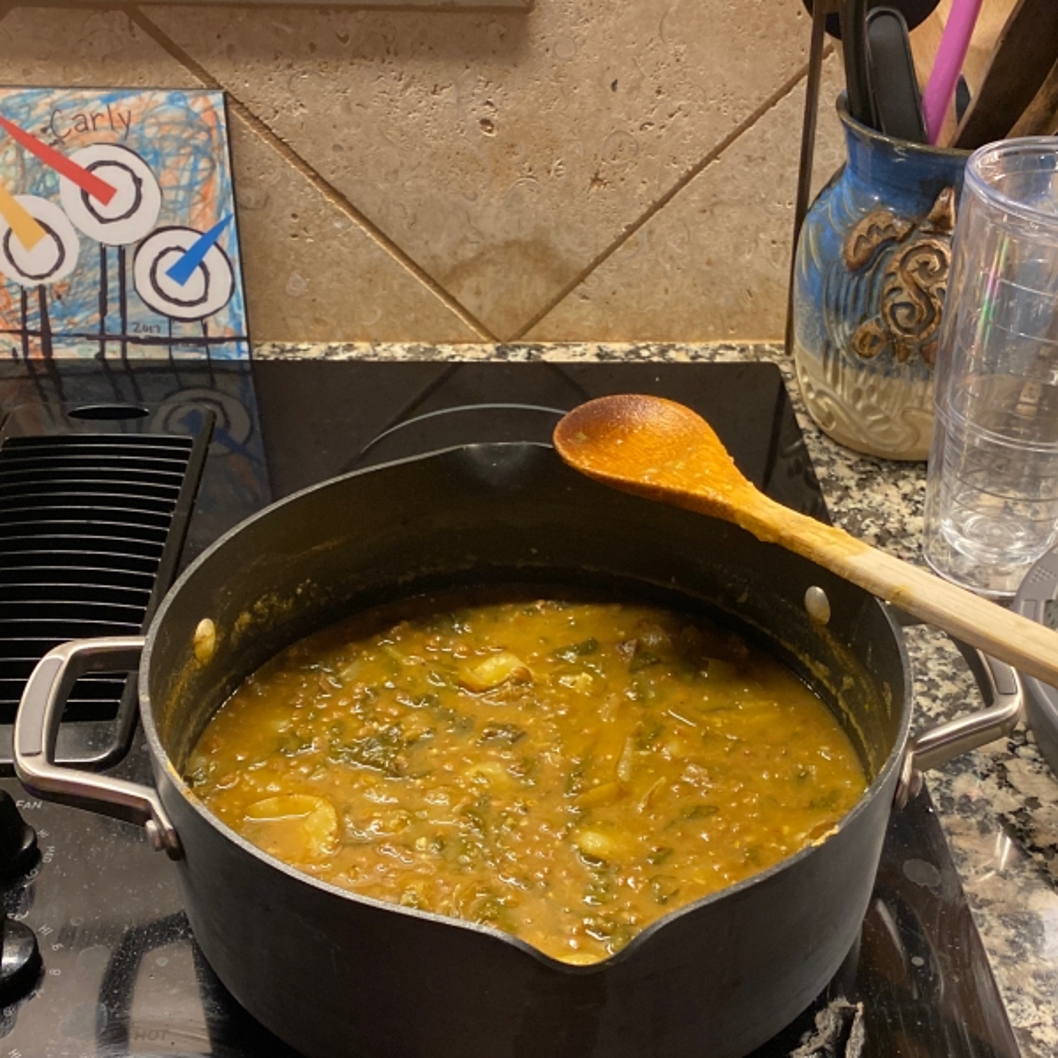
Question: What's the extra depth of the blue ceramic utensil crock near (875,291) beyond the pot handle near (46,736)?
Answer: The range offset of the blue ceramic utensil crock near (875,291) beyond the pot handle near (46,736) is 238 mm.

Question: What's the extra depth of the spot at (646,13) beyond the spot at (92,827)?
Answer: The range offset of the spot at (646,13) beyond the spot at (92,827) is 185 mm.

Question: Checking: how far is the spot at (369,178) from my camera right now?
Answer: In this image, the depth of the spot at (369,178) is roughly 1007 mm.

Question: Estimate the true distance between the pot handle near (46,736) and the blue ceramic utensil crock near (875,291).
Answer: The real-world distance between the pot handle near (46,736) and the blue ceramic utensil crock near (875,291) is approximately 457 mm.

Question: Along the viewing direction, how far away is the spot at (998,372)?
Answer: The scene depth at the spot at (998,372) is 880 mm.

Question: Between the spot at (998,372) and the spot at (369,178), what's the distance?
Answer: The real-world distance between the spot at (998,372) and the spot at (369,178) is approximately 350 mm.

